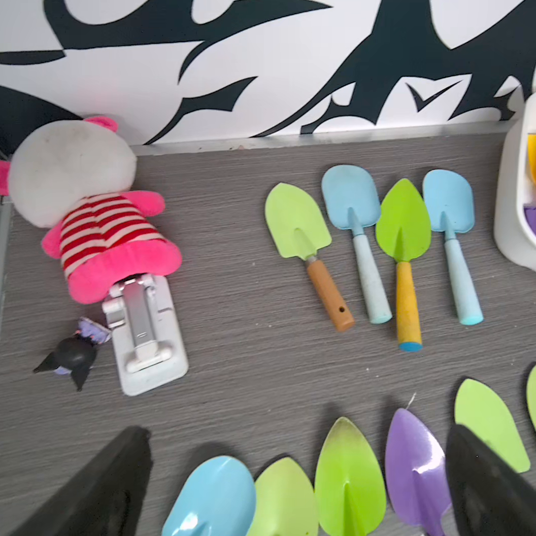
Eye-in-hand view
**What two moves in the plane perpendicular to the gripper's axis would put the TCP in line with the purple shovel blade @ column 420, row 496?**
Right 13.1 centimeters; down 27.1 centimeters

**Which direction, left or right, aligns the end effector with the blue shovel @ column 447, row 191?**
Right

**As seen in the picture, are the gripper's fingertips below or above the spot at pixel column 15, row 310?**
Below

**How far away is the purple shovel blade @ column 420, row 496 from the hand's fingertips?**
Roughly 33.3 centimeters

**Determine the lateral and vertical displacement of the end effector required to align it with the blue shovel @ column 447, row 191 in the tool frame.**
Right 21.6 centimeters; down 5.0 centimeters

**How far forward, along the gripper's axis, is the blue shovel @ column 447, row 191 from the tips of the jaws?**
Roughly 39.1 centimeters

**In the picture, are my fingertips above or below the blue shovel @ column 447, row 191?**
Below

